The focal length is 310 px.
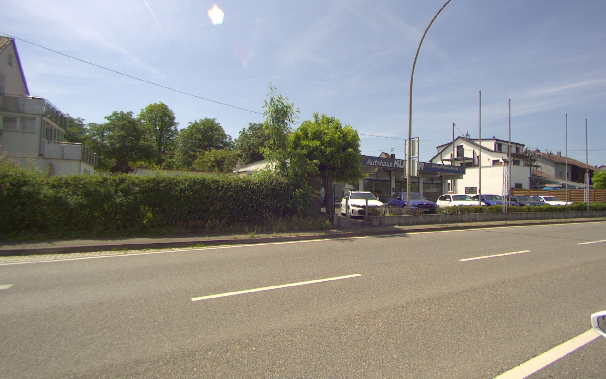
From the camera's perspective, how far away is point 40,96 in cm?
2208

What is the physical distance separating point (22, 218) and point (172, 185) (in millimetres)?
3856

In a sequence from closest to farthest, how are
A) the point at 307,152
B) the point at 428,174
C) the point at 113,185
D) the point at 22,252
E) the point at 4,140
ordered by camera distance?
the point at 22,252
the point at 113,185
the point at 307,152
the point at 4,140
the point at 428,174

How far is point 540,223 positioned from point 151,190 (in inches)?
719

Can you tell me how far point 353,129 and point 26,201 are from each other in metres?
10.3

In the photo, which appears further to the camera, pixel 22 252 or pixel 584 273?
pixel 22 252

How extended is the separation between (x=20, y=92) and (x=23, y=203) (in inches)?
930

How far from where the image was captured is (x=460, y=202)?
19.3m

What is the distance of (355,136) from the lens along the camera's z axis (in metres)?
12.5

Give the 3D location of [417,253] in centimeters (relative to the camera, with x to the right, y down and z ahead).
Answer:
(278, 146, 770)

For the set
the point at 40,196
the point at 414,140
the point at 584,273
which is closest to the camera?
the point at 584,273

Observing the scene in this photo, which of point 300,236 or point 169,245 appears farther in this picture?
point 300,236

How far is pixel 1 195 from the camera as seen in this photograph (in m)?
8.02

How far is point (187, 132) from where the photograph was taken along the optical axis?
4190 centimetres

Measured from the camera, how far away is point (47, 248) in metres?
7.32

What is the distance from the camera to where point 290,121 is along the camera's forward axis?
11812 mm

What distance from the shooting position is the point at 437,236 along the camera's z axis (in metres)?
10.6

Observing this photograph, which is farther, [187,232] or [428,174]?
[428,174]

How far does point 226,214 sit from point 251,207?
862 millimetres

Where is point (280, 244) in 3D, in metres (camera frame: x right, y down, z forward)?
(-0.69, 1.39, 8.50)

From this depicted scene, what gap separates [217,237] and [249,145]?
3750 centimetres

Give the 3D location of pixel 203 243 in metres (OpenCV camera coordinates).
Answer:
(-2.78, 1.36, 8.49)

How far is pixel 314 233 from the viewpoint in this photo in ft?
33.2
